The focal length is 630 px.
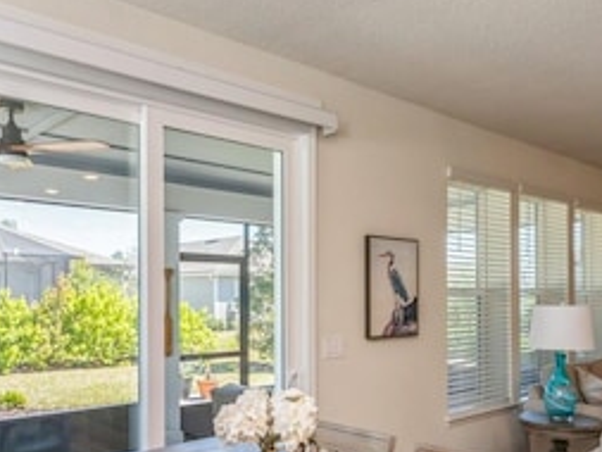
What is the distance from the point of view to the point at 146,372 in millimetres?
2615

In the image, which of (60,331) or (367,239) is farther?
(367,239)

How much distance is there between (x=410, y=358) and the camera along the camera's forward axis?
3.74m

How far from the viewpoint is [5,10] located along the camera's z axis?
227 centimetres

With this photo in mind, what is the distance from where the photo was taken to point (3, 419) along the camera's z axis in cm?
231

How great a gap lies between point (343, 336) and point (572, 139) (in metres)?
2.61

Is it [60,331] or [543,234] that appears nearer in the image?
[60,331]

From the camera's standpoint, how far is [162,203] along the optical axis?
9.06 ft

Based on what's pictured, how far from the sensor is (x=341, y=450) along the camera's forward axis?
2.15m

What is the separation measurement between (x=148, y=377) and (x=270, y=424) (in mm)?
1184

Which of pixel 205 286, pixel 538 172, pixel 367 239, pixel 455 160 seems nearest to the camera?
pixel 205 286

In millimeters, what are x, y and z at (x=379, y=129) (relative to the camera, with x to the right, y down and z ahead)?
(465, -534, 3734)

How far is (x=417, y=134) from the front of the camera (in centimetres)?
398

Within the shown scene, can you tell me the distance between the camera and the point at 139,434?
258 centimetres

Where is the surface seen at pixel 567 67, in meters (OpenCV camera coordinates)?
(1.39, -0.80, 3.34)

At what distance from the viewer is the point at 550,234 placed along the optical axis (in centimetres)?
511

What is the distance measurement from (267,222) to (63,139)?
1.06 meters

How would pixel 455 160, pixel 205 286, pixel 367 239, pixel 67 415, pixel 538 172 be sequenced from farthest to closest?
pixel 538 172
pixel 455 160
pixel 367 239
pixel 205 286
pixel 67 415

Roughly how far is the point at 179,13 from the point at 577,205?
3.97 m

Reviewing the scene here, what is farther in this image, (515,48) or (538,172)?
(538,172)

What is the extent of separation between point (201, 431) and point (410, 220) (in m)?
1.80

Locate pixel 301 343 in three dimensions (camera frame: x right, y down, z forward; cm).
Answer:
(0, 62, 318)

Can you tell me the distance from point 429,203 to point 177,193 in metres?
1.77
